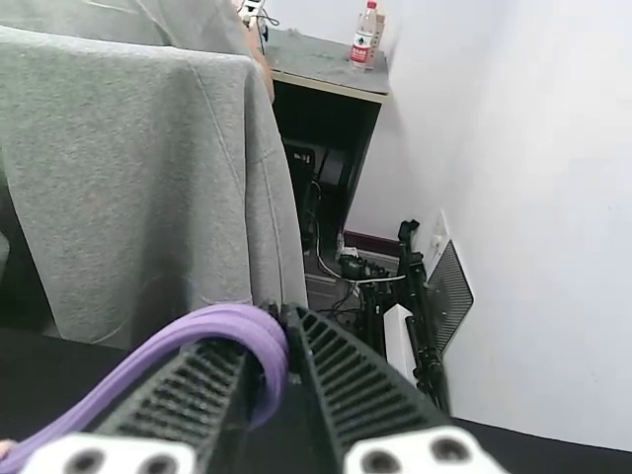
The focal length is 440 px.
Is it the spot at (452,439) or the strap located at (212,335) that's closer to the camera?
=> the spot at (452,439)
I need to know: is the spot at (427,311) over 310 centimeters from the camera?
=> no
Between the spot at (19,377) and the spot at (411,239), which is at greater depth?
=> the spot at (411,239)
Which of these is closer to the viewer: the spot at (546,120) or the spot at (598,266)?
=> the spot at (598,266)
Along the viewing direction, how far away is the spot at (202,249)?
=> about 62.0 centimeters
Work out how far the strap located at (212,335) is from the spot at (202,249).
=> about 52.5 centimeters
